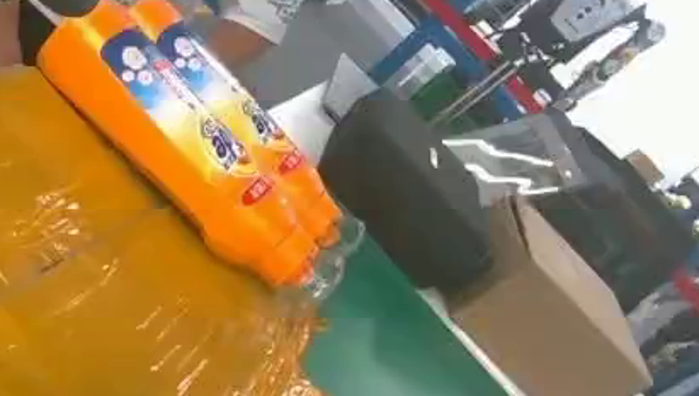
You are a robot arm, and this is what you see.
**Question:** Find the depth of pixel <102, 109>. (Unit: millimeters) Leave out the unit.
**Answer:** 518

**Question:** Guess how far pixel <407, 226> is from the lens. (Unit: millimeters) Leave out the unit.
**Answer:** 852

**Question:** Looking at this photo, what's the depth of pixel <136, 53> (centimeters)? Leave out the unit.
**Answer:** 52.4

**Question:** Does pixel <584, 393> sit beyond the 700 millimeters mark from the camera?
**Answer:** yes

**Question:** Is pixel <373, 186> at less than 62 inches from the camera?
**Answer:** yes

